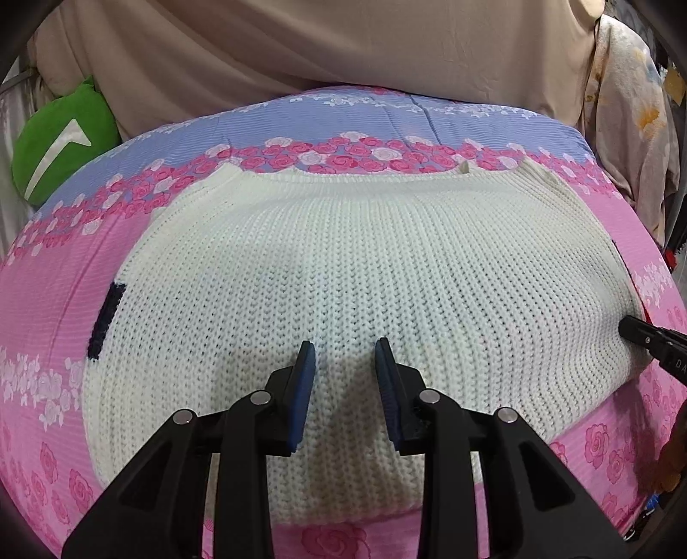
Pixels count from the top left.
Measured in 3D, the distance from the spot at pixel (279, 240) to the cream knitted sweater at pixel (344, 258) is 1.6 inches.
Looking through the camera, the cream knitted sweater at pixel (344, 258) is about 5.8 inches away.
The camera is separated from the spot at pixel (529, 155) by 13.0 inches.
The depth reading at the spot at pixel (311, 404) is 4.1 inches.
